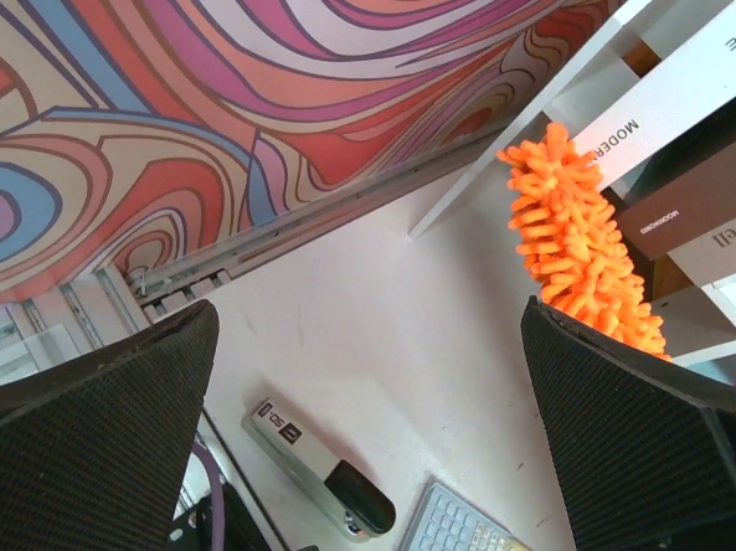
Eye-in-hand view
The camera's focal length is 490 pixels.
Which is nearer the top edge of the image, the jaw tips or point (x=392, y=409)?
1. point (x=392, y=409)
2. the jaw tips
2. the jaw tips
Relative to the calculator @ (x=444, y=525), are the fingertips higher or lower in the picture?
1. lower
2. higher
2. higher
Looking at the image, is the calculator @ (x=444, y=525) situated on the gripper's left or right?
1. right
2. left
1. right
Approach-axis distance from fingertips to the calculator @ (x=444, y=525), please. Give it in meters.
0.009 meters
